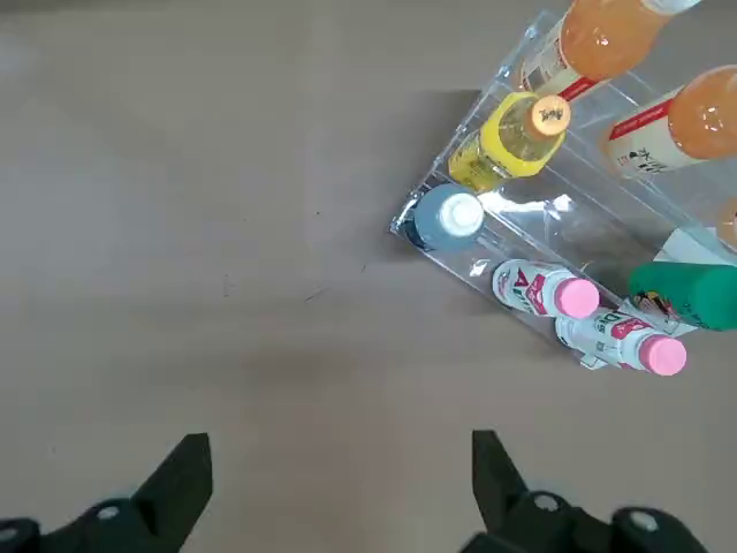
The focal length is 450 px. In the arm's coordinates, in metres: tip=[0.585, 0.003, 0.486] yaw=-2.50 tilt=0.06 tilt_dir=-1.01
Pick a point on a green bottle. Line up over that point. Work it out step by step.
Green bottle: pixel (694, 294)
Spot straight below the gripper: (363, 297)
Error right in the image ≈ 0.325 m
Error up in the image ≈ 0.021 m
Image right, in the arm's axes = (cos(yaw), sin(yaw)) = (cos(-2.50), sin(-2.50)) = (-0.801, -0.598)
Image up, in the arm's axes = (-sin(yaw), cos(yaw)) = (0.598, -0.801)
Move = error right * image right + error up * image up = 0.325 * (-0.801, -0.598) + 0.021 * (0.598, -0.801) = (-0.248, -0.211) m
Target = tip + move = (0.585, 0.003) + (-0.248, -0.211) = (0.337, -0.208) m
Length of the move = sqrt((-0.248)^2 + (-0.211)^2) = 0.326 m
Lined up before the move (within 0.02 m)? 0.326 >= 0.02, so no
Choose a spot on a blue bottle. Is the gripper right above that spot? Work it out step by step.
Blue bottle: pixel (446, 219)
Spot straight below the gripper: (363, 297)
Error right in the image ≈ 0.079 m
Error up in the image ≈ 0.094 m
Image right, in the arm's axes = (cos(yaw), sin(yaw)) = (cos(-2.50), sin(-2.50)) = (-0.801, -0.598)
Image up, in the arm's axes = (-sin(yaw), cos(yaw)) = (0.598, -0.801)
Move = error right * image right + error up * image up = 0.079 * (-0.801, -0.598) + 0.094 * (0.598, -0.801) = (-0.007, -0.123) m
Target = tip + move = (0.585, 0.003) + (-0.007, -0.123) = (0.578, -0.120) m
Length of the move = sqrt((-0.007)^2 + (-0.123)^2) = 0.123 m
Lined up (within 0.02 m)? 0.123 >= 0.02, so no
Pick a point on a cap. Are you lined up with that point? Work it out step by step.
Cap: pixel (577, 296)
Spot straight below the gripper: (363, 297)
Error right in the image ≈ 0.212 m
Error up in the image ≈ 0.019 m
Image right, in the arm's axes = (cos(yaw), sin(yaw)) = (cos(-2.50), sin(-2.50)) = (-0.801, -0.598)
Image up, in the arm's axes = (-sin(yaw), cos(yaw)) = (0.598, -0.801)
Move = error right * image right + error up * image up = 0.212 * (-0.801, -0.598) + 0.019 * (0.598, -0.801) = (-0.158, -0.142) m
Target = tip + move = (0.585, 0.003) + (-0.158, -0.142) = (0.427, -0.139) m
Length of the move = sqrt((-0.158)^2 + (-0.142)^2) = 0.212 m
Lined up (within 0.02 m)? 0.212 >= 0.02, so no
